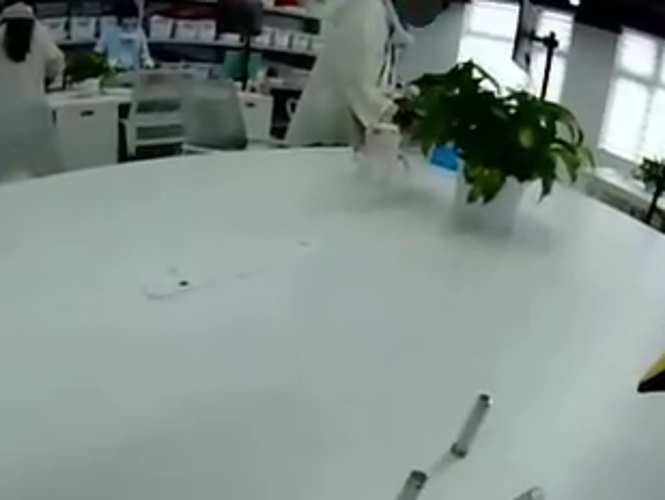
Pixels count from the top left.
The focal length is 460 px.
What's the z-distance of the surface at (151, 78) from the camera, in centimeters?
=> Its depth is about 266.1 centimeters.
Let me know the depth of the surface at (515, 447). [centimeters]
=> Roughly 35.3 centimeters from the viewpoint.
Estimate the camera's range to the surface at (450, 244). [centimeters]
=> It's about 80.0 centimeters away.
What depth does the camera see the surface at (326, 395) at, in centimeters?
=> It's about 37.9 centimeters away.
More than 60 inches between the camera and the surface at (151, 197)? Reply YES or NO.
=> NO
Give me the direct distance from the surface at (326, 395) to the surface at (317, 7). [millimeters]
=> Roughly 6232 millimeters.
